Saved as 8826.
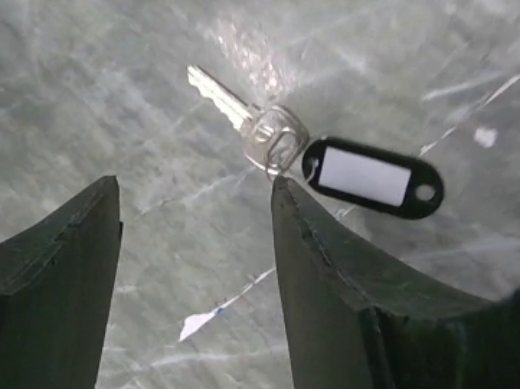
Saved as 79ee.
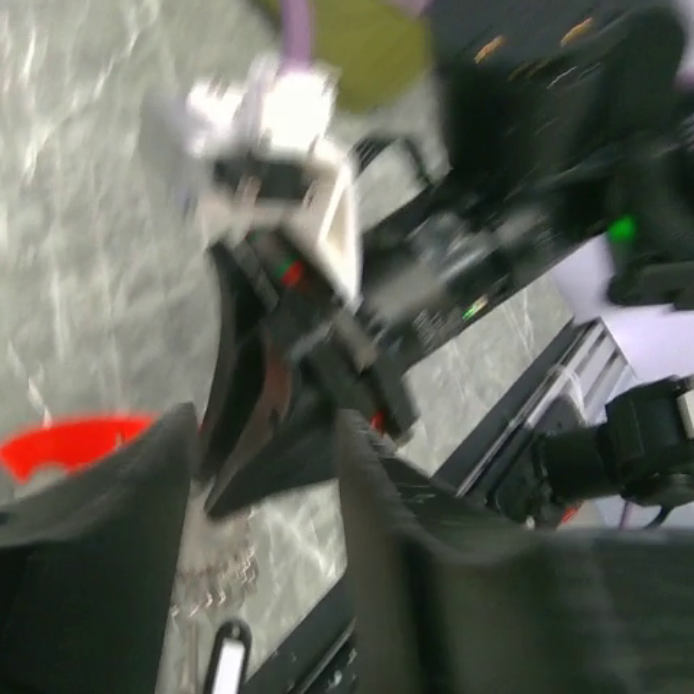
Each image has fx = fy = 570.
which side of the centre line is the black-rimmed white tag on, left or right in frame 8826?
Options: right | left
right
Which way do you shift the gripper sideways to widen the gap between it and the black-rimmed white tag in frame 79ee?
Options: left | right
right
